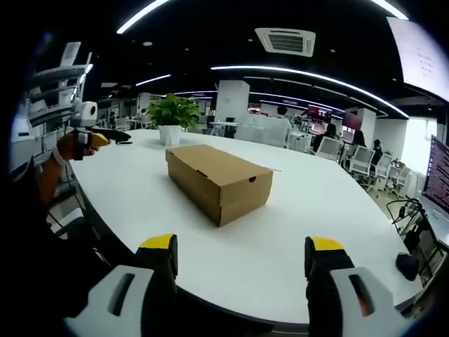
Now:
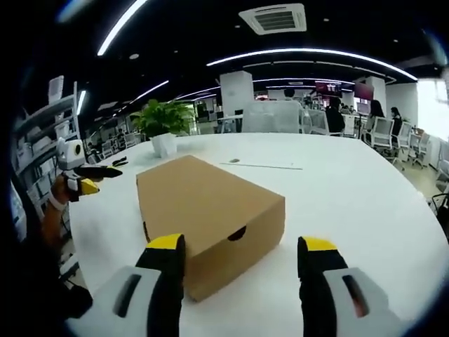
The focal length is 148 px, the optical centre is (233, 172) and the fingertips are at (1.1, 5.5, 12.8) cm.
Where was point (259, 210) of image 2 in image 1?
[258, 173]
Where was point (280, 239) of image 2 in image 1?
[266, 200]
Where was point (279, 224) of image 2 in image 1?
[267, 188]
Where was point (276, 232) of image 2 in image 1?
[265, 193]
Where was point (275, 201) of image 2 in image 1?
[266, 171]
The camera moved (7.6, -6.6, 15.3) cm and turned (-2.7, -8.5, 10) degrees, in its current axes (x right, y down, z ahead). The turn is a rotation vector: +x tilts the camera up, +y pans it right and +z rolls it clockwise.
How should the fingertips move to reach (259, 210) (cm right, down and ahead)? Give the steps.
Same point in image 1: (258, 173)
Lens distortion: small
Without the rotation = (258, 173) rotated by (2.7, 8.5, -10) degrees = (280, 159)
Shift in y = 159 - 210 = -51 px
Pixels from centre = 159 - 172 = -13 px
Depth = (focal length · move down - pixels from centre · move ahead) / shift = (148 · (-6.6) - (-13) · 15.3) / (-51) = (-976.8 - (-198.9)) / (-51) = -777.9 / (-51) = 15.3 cm
Right of the camera ≈ 2.8 cm
Down from the camera ≈ 4.1 cm
From the fingertips = (right, down, depth) - fingertips = (2.8, 4.1, 15.3) - (1.1, 5.5, 12.8) = (1.7, -1.4, 2.5) cm
Between the fingers? no
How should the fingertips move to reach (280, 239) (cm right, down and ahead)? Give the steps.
Same point in image 1: (266, 200)
Lens distortion: too large to triangulate
Depth by eye ≈ 20.3 cm
Right of the camera ≈ 7.2 cm
Down from the camera ≈ 10.3 cm
From the fingertips = (right, down, depth) - fingertips = (7.2, 10.3, 20.3) - (1.1, 5.5, 12.8) = (6.1, 4.8, 7.5) cm
Between the fingers? no
